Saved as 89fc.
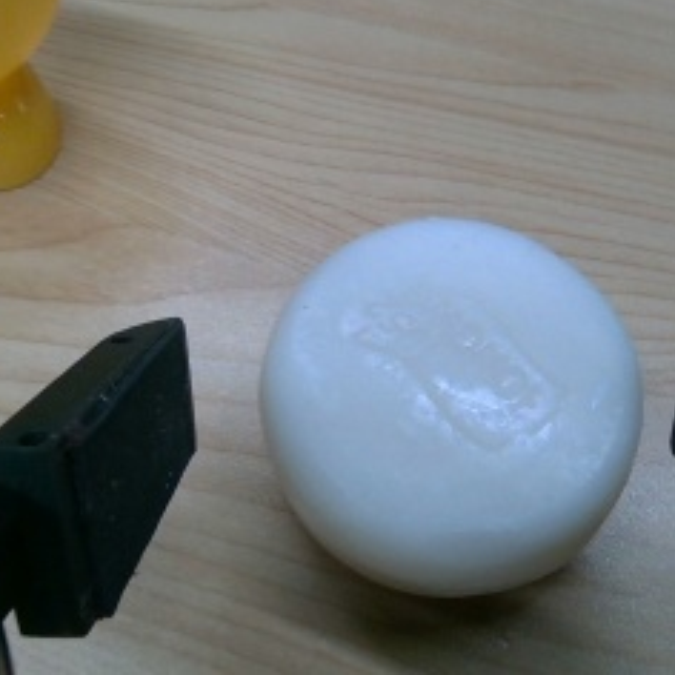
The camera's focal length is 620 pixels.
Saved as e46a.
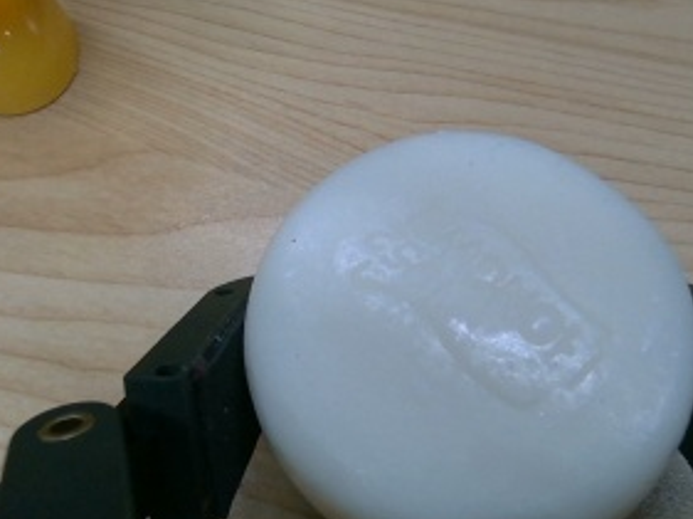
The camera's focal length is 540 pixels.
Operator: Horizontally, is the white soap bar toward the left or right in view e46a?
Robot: right
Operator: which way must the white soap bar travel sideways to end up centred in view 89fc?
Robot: left
